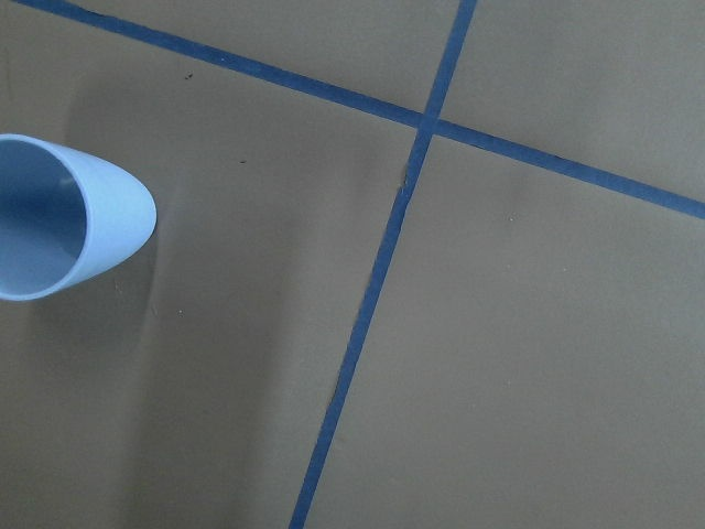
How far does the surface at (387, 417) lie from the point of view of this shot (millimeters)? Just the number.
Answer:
355
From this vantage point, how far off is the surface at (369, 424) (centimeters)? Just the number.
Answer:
35.6
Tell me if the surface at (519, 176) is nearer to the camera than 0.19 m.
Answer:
no
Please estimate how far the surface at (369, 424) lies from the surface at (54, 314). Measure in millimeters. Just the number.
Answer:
232
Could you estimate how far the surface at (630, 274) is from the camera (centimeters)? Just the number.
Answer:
33.8
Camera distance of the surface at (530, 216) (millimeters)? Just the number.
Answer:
335
